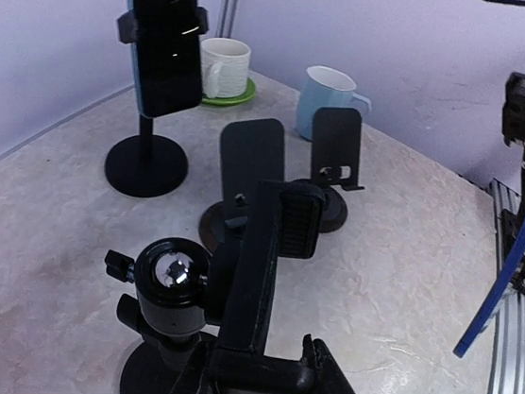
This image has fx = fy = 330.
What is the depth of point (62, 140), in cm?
43.8
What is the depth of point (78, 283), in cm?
29.5
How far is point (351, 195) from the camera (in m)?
0.48
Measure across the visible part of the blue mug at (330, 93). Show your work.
Physical size ≈ 10.4 cm
Opposite edges: (297, 109), (355, 83)
Size in pixels = √((355 - 297)² + (109 - 83)²) = 64 px
